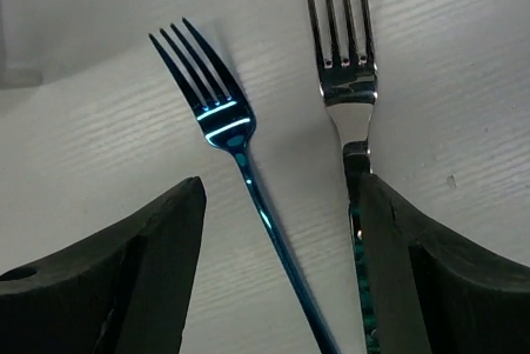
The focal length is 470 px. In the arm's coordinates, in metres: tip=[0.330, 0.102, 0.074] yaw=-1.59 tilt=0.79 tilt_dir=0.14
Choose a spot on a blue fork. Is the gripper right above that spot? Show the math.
Blue fork: at (227, 126)
Spot straight below the gripper: (303, 161)
Error right in the image ≈ -0.032 m
Error up in the image ≈ 0.015 m
Image right, in the arm's axes = (cos(yaw), sin(yaw)) = (cos(-1.59), sin(-1.59)) = (-0.019, -1.000)
Image up, in the arm's axes = (-sin(yaw), cos(yaw)) = (1.000, -0.019)
Move = error right × image right + error up × image up = -0.032 × (-0.019, -1.000) + 0.015 × (1.000, -0.019) = (0.016, 0.032) m
New position = tip + move = (0.330, 0.102) + (0.016, 0.032) = (0.346, 0.134) m
Distance to move = √(0.016² + 0.032²) = 0.036 m
Lined up (within 0.02 m)? 0.036 ≥ 0.02, so no
